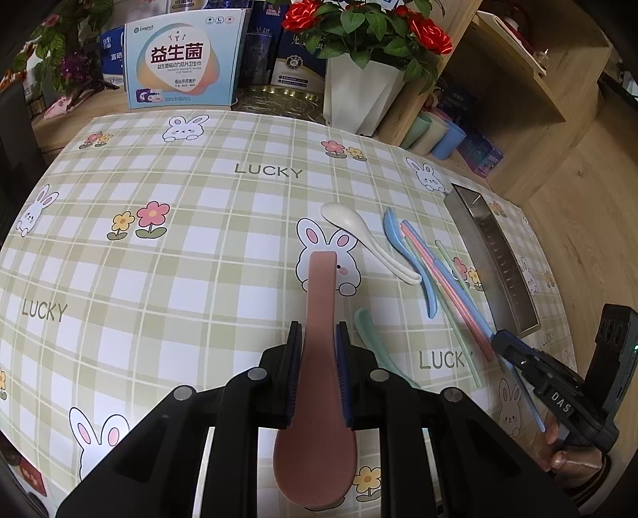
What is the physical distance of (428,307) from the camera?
0.889ft

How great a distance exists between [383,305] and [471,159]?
682mm

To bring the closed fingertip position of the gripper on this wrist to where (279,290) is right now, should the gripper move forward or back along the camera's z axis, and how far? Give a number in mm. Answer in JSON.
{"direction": "forward", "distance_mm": 100}

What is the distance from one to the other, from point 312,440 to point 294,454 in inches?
0.45

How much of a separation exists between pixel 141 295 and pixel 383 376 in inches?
8.57

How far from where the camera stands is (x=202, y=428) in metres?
0.063

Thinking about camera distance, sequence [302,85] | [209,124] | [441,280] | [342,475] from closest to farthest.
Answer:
1. [342,475]
2. [441,280]
3. [209,124]
4. [302,85]

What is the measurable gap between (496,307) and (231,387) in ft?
1.206

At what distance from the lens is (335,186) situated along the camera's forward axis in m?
0.332

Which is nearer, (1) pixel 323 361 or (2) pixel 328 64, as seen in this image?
(1) pixel 323 361

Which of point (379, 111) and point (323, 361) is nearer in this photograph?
point (323, 361)

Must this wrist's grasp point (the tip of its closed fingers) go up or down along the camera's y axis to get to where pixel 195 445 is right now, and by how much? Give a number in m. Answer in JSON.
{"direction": "down", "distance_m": 0.022}

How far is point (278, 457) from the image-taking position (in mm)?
85

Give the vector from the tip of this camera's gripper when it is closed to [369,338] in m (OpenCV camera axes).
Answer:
(0.051, 0.038, 0.100)

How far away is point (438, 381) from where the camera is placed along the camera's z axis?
0.224 metres

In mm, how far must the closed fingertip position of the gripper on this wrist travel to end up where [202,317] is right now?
121

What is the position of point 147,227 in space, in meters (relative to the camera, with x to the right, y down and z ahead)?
(-0.186, -0.041, 0.221)

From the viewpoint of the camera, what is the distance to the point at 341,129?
1.529 ft

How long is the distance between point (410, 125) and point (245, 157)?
0.334 meters

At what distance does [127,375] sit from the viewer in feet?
0.482

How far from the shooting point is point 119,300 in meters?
0.175

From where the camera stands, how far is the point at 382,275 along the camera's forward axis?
0.275m

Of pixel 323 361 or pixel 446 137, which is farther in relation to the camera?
pixel 446 137

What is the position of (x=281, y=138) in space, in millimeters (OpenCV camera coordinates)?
(-59, -208, 362)

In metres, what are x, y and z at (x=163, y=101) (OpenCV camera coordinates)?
(-0.352, -0.373, 0.383)

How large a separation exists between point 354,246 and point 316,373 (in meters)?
0.196

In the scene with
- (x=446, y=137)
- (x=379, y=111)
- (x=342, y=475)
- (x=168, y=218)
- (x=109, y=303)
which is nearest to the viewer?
(x=342, y=475)
